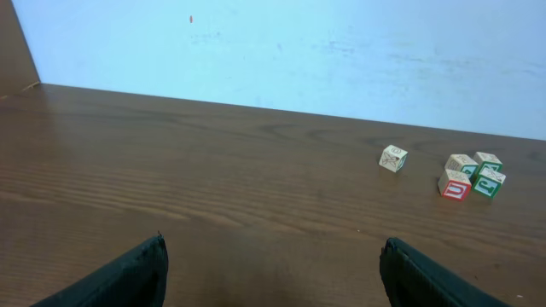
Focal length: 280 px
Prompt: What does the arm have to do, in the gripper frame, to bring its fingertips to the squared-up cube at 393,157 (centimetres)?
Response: 18.7 centimetres right, 12.4 centimetres down, 31.9 centimetres forward

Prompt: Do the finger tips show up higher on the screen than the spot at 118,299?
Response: yep

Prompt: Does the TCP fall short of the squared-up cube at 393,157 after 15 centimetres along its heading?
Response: yep

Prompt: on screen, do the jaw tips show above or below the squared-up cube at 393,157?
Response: below

